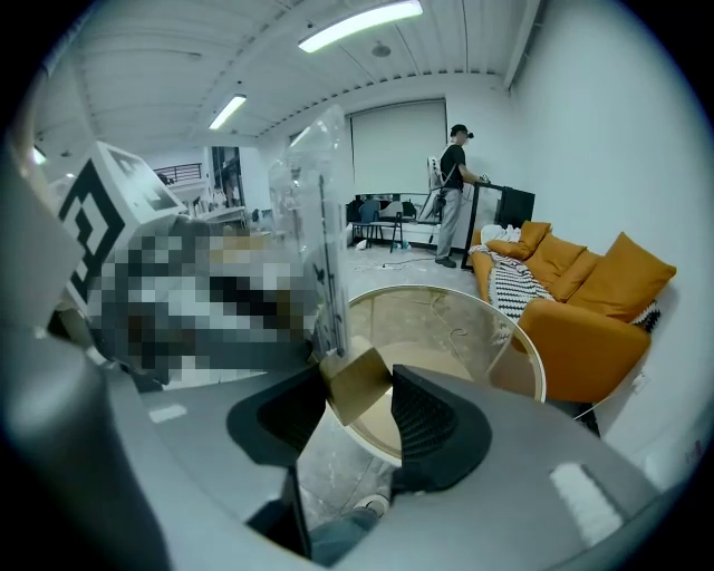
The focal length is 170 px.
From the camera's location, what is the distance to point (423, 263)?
211.1 cm

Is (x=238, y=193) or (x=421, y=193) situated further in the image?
(x=238, y=193)

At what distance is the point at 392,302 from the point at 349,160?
131.60 inches

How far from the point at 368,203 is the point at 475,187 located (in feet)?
6.140

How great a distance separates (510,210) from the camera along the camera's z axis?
137.3 cm

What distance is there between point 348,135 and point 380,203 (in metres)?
1.538

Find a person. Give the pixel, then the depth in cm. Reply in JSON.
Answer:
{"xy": [453, 212], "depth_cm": 183.1}

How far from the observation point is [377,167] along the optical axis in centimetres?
269.9

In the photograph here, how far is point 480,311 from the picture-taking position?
0.529 m

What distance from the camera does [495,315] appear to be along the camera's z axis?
0.477 metres

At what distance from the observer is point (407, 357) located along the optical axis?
0.648 m

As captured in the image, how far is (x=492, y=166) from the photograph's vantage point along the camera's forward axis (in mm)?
1650

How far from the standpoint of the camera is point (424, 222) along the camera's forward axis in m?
2.730

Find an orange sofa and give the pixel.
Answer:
(591, 300)

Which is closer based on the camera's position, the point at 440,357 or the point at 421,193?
the point at 440,357

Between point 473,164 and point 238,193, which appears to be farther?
point 238,193

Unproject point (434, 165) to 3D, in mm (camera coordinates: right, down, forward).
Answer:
(915, -1430, 1723)

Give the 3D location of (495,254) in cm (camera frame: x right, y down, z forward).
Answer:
(117.6, -23.8, 121.6)

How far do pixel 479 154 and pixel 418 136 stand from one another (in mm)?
1002
